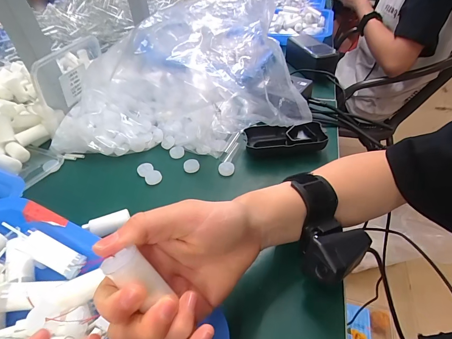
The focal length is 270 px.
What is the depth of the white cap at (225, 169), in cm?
36.5
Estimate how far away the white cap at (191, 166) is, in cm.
37.1
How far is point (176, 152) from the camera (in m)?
0.40
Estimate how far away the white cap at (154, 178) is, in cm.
36.1
